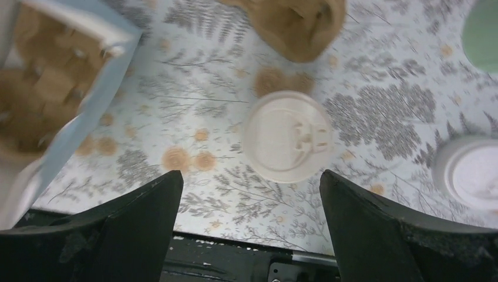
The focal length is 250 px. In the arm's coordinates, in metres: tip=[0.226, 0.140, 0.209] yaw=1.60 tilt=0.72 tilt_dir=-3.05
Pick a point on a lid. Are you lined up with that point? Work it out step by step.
Lid: pixel (288, 128)
Spot straight below the gripper: (257, 147)
Gap right in the image ~ 0.029 m
Gap up in the image ~ 0.017 m
Image right, in the arm's axes = (cos(yaw), sin(yaw)) = (cos(1.60), sin(1.60)) = (-0.029, 1.000)
Image up, in the arm's axes = (-sin(yaw), cos(yaw)) = (-1.000, -0.029)
Move = gap right * image right + gap up * image up = 0.029 * (-0.029, 1.000) + 0.017 * (-1.000, -0.029) = (-0.018, 0.029) m
New position = tip + move = (0.226, 0.140) + (-0.018, 0.029) = (0.208, 0.169) m
Length of the move = sqrt((-0.018)**2 + 0.029**2) = 0.034 m
Lined up (within 0.02 m)? 0.034 >= 0.02, so no
